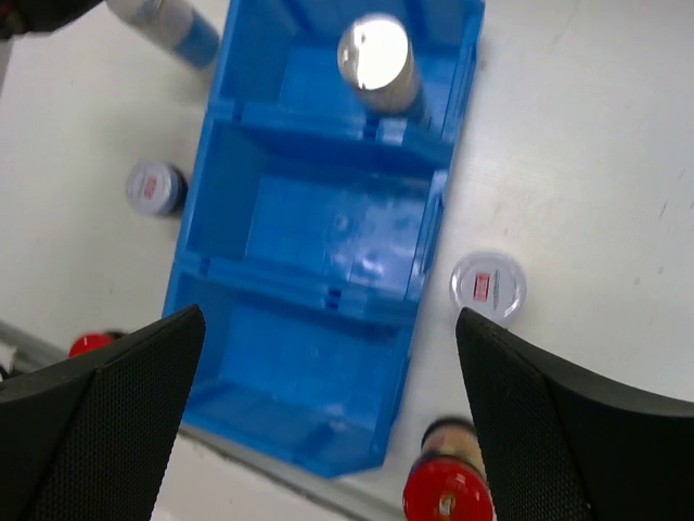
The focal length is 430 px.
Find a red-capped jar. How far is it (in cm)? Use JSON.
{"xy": [447, 488], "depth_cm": 30.9}
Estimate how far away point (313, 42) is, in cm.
50.4
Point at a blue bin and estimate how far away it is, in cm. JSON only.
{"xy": [315, 214], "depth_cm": 49.6}
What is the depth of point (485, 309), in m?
0.348
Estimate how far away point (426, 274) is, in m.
0.413
